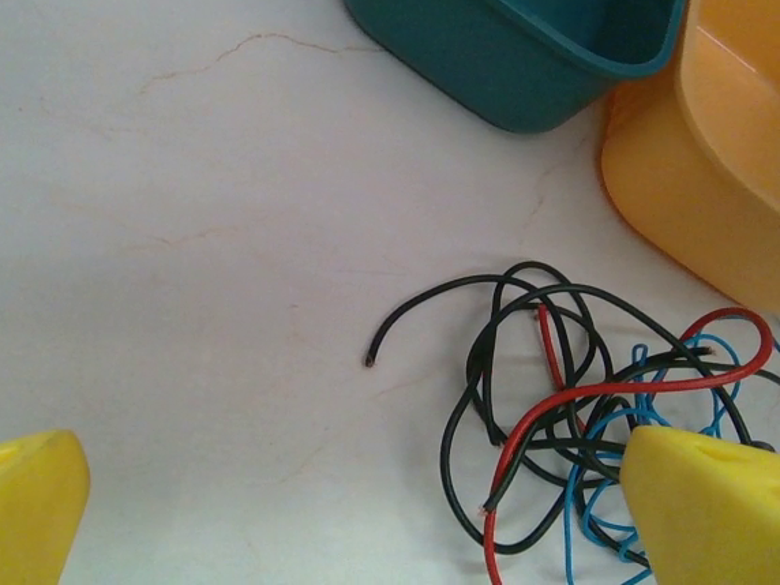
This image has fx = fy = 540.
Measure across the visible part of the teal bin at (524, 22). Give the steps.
Actual size ≈ 14.5 cm
Edge pixels: (367, 31), (677, 31)
Size in the image = 677 - 367 = 310 px
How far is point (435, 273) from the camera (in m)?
0.227
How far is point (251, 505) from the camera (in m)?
0.167
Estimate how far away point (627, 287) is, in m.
0.266
